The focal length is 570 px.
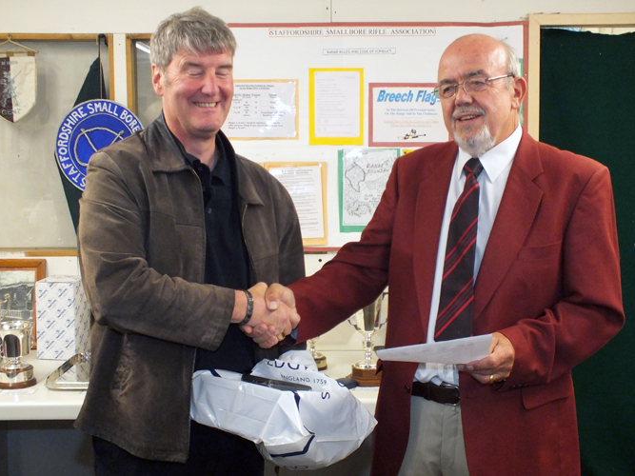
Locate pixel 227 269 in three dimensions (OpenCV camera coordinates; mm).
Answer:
(-237, 83, 1487)

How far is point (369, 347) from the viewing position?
7.09ft

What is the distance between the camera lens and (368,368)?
2.04 m

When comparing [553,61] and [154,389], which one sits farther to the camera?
[553,61]

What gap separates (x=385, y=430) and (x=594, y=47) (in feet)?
6.52

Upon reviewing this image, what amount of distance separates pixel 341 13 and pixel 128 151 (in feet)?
4.69

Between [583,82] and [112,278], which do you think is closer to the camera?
[112,278]

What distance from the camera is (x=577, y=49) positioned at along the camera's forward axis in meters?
2.51

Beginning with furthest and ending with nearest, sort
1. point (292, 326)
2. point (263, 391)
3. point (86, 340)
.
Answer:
point (86, 340), point (292, 326), point (263, 391)

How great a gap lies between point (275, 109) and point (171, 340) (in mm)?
1423

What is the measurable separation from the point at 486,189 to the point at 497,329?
0.36 m

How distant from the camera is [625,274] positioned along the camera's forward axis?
261 cm

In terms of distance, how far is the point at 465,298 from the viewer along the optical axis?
4.45 feet

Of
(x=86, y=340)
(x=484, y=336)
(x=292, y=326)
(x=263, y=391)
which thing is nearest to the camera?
(x=484, y=336)

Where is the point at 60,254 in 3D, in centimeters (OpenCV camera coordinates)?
(-113, 7, 250)

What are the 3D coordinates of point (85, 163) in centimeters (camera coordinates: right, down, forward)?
(-101, -32, 246)

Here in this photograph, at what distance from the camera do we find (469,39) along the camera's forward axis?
146 cm

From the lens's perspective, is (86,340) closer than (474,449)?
No

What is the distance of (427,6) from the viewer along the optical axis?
2.47m

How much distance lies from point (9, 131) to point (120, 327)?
1671mm

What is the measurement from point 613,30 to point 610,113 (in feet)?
1.19

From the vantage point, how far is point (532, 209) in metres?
1.37

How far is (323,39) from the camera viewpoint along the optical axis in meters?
2.45
